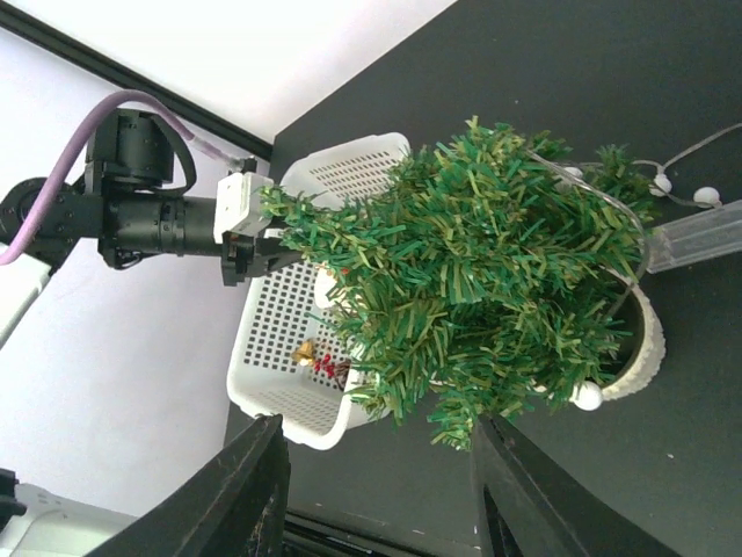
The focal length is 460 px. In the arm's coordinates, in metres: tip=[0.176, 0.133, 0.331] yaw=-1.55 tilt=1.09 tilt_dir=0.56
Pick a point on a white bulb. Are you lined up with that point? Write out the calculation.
White bulb: pixel (588, 400)
Where the gripper would land if it went straight down: (719, 466)
Gap right in the picture ≈ -0.024 m
Gap up in the picture ≈ 0.031 m
Picture right, in the arm's axes = (cos(yaw), sin(yaw)) = (cos(-1.55), sin(-1.55)) = (0.021, -1.000)
Picture up, in the arm's axes = (-sin(yaw), cos(yaw)) = (1.000, 0.021)
Move = gap right · picture right + gap up · picture up = -0.024 · (0.021, -1.000) + 0.031 · (1.000, 0.021) = (0.030, 0.025) m
Target = tip + move = (0.176, 0.133) + (0.030, 0.025) = (0.206, 0.158) m
Length of the move = √(0.030² + 0.025²) = 0.039 m
Lined up (within 0.02 m)? 0.039 ≥ 0.02, so no
